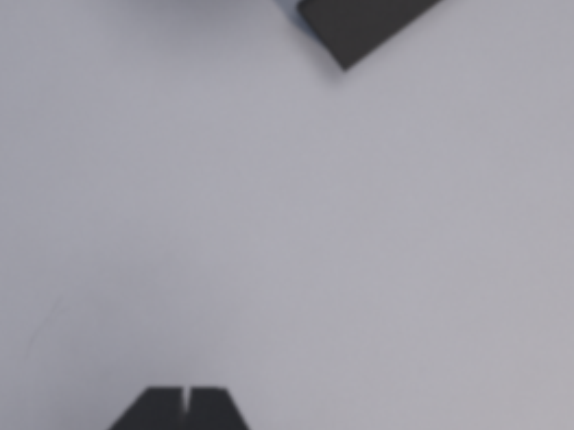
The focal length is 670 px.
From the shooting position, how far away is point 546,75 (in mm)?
248

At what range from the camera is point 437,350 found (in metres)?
0.307

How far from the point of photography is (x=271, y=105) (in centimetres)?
25.6

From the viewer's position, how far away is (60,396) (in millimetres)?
331

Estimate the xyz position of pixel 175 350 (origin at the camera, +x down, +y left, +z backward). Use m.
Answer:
(0.064, 0.053, -0.314)

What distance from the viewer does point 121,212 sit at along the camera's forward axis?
28.0 cm

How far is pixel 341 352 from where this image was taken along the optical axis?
310 mm

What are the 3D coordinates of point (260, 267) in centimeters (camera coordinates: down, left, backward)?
(2.3, 1.2, -29.0)

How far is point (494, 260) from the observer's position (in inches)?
11.20

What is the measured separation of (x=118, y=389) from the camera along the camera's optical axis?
1.073ft

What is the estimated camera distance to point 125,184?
0.896ft
